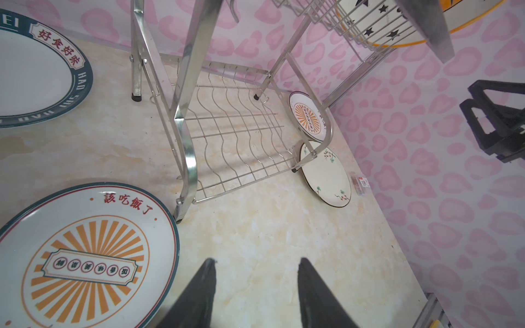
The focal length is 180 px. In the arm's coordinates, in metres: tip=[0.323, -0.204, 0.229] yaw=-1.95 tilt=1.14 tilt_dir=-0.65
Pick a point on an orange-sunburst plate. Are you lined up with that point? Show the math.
Orange-sunburst plate: at (85, 261)
Spot straight below the gripper: (171, 288)
Gap right in the image ~ -0.103 m
Gap up in the image ~ 0.024 m
Image right, in the arm's axes = (cos(yaw), sin(yaw)) = (cos(-1.95), sin(-1.95)) = (-0.370, -0.929)
Image up, in the arm's axes = (-sin(yaw), cos(yaw)) = (0.929, -0.370)
Move = gap right * image right + gap up * image up = -0.103 * (-0.370, -0.929) + 0.024 * (0.929, -0.370) = (0.060, 0.087) m
Target = tip + move = (0.323, -0.204) + (0.060, 0.087) = (0.383, -0.117) m
Length of the move = sqrt(0.060**2 + 0.087**2) = 0.106 m
Lined up (within 0.02 m)? 0.106 >= 0.02, so no
